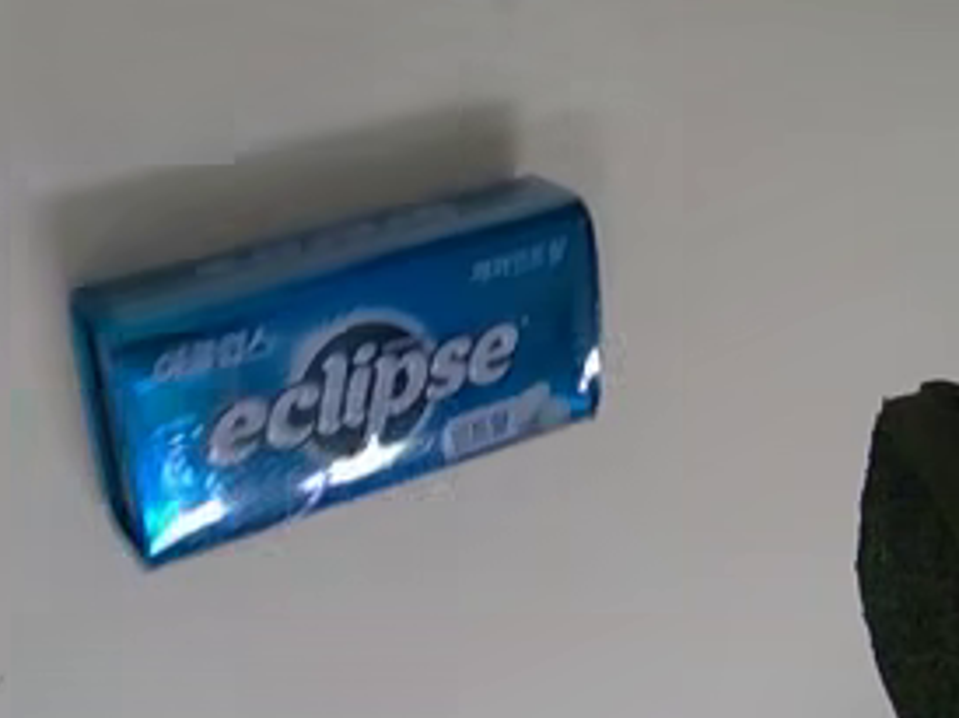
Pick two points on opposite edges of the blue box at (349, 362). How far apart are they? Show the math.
Real size ≈ 3.6 cm
Edges: (318, 234), (380, 489)
Apparent size = sqrt((380 - 318)^2 + (489 - 234)^2) = 262 px
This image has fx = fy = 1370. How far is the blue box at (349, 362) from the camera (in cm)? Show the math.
Distance from the camera = focal length * real size / apparent size = 1370 * 3.6 / 262 = 18.8 cm
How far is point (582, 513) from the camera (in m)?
0.247
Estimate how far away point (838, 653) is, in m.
0.301
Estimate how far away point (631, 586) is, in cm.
26.0
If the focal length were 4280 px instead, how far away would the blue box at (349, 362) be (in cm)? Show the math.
Distance from the camera = focal length * real size / apparent size = 4280 * 3.6 / 262 = 58.8 cm
